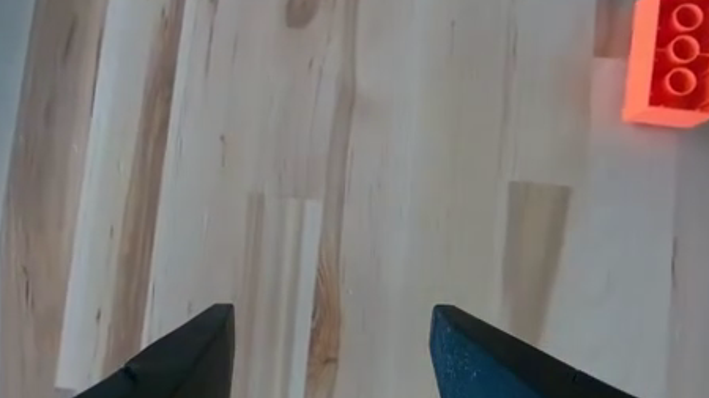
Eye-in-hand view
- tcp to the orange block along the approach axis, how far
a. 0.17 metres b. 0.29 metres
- a. 0.17 metres
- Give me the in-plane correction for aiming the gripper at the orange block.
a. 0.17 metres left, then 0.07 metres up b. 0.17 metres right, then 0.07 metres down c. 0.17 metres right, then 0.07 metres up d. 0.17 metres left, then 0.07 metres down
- c. 0.17 metres right, then 0.07 metres up
